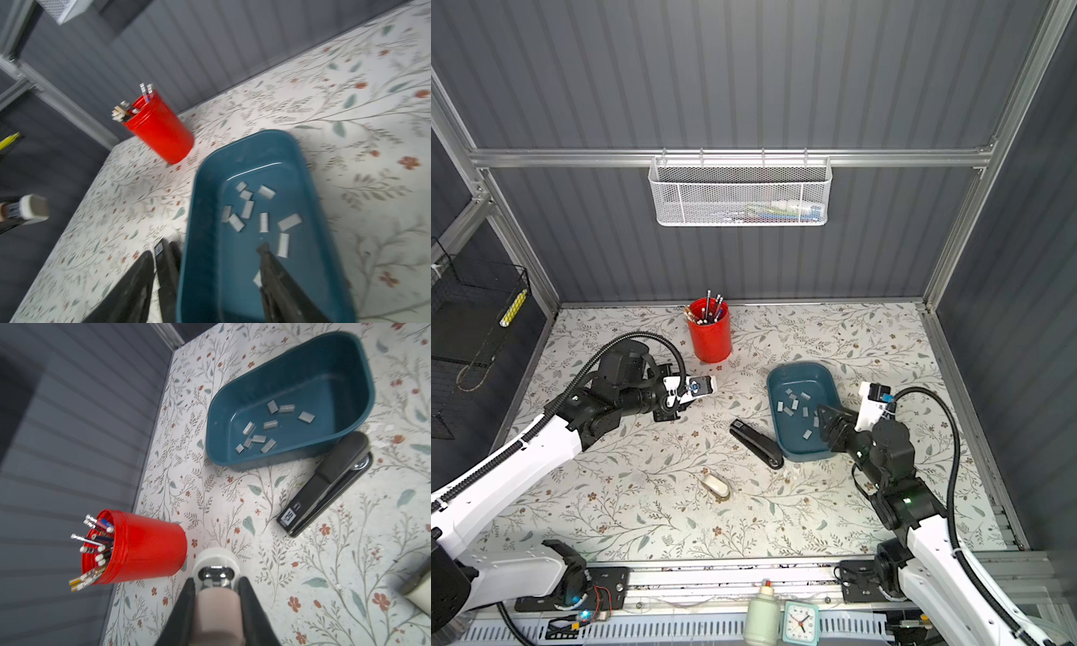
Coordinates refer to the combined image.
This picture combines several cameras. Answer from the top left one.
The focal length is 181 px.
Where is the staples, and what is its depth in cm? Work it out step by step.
Location: (289, 222)
Edges: (279, 227), (299, 217)
Span in the image = sqrt((299 - 279)**2 + (227 - 217)**2) = 22 px
Actual span ~ 2.7 cm
Depth = focal length * actual span / span in the image = 181 * 2.7 / 22 = 22.2 cm
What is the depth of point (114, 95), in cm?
70.2
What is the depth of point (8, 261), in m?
0.563
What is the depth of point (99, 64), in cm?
61.3
